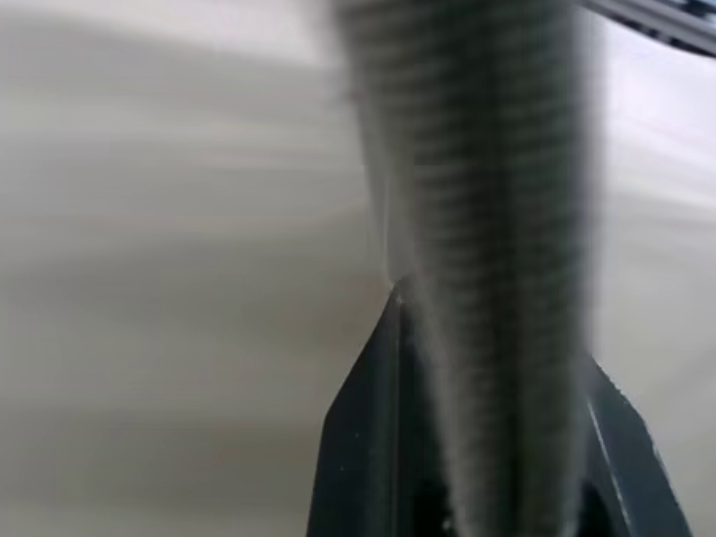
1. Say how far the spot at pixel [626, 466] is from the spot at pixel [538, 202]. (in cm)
2.9 cm
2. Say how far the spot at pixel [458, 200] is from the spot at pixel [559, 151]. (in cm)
1.1 cm
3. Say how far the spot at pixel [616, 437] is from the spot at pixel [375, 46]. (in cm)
4.9 cm
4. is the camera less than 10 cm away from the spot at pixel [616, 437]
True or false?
true
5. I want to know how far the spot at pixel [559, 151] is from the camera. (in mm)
60 mm
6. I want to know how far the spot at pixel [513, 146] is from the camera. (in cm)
5.8 cm
